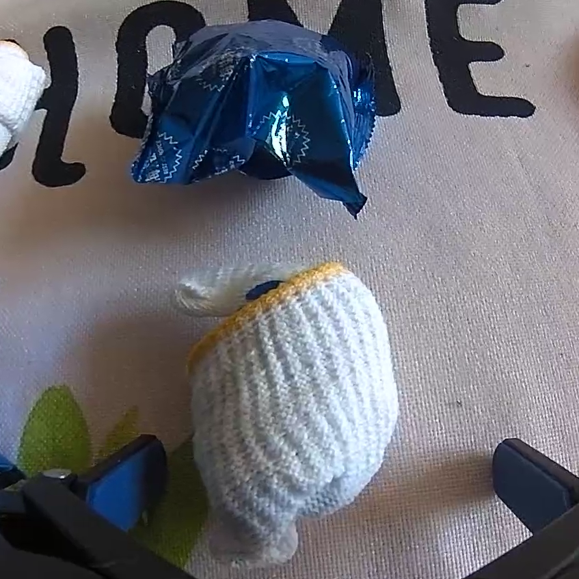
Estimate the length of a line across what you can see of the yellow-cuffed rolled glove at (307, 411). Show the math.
True size ≈ 5.3 cm
Edge pixels: (192, 423), (397, 402)
Size in pixels = sqrt((397 - 192)^2 + (423 - 402)^2) = 206 px
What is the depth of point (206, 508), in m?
0.147
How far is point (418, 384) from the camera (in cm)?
16.1
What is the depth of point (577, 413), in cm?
15.6
